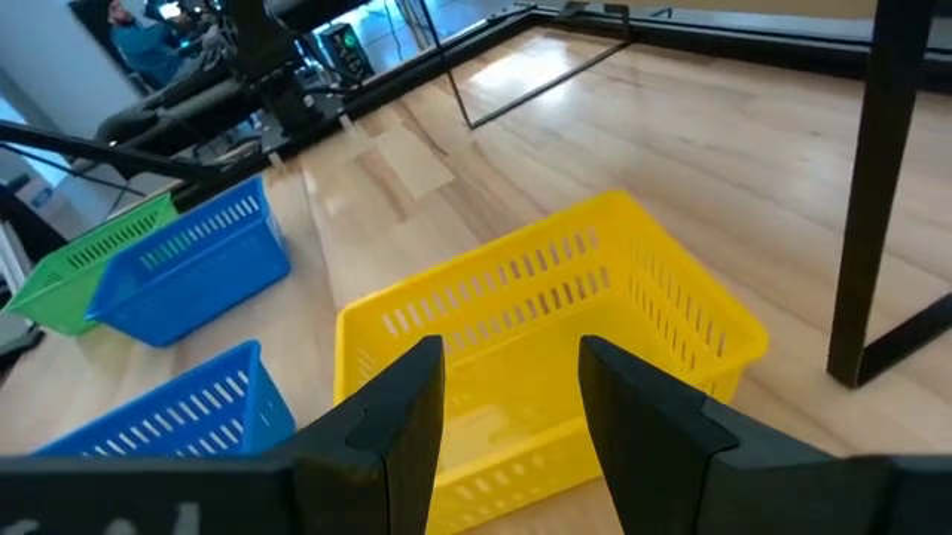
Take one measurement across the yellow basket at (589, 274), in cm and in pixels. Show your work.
Real size ≈ 11.3 cm
Edge pixels: (494, 240), (598, 474)
Apparent size = √((598 − 494)² + (474 − 240)²) = 256 px
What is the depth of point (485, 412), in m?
0.235
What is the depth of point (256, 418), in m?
0.214
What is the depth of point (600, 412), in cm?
9.4
